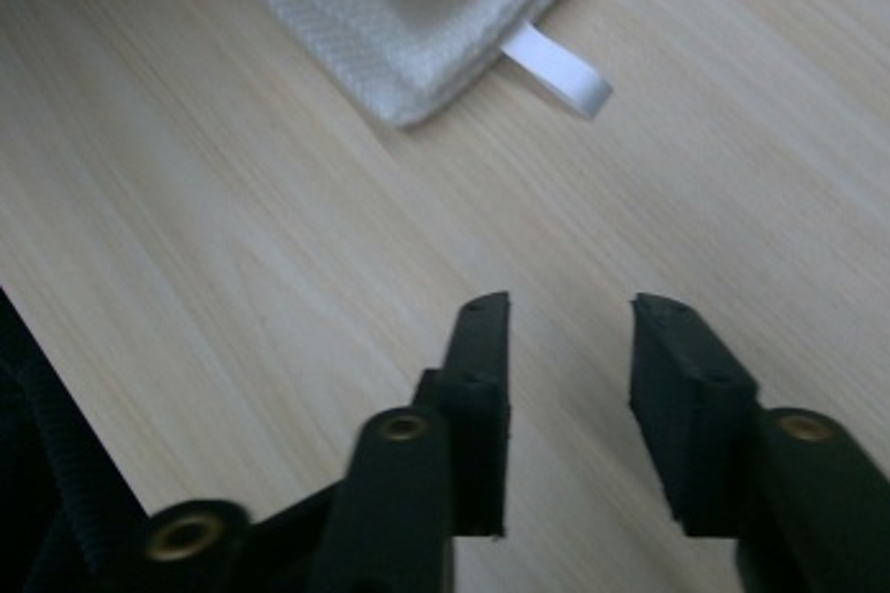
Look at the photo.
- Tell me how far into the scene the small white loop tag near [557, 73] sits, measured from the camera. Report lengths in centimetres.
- The depth is 14.9 cm.
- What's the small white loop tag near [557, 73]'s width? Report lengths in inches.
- Somewhere near 0.4 in.
